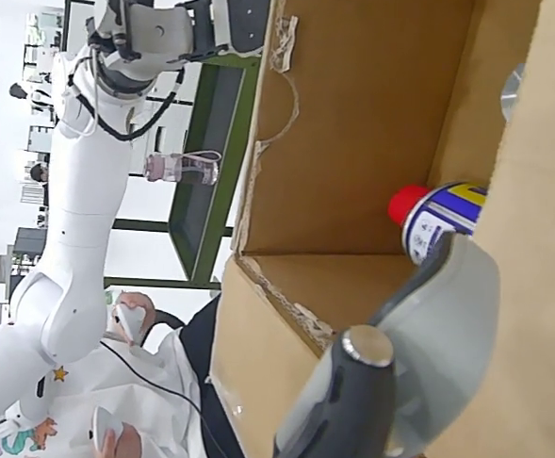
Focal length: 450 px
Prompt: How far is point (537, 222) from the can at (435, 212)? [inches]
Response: 6.0 inches.

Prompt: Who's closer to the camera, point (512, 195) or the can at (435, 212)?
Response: Point (512, 195).

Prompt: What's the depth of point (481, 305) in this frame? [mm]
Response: 91 millimetres.

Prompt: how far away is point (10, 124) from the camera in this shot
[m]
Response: 6.017 metres.

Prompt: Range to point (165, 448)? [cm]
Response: 81.6 centimetres.

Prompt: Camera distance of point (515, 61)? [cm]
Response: 33.8 centimetres.

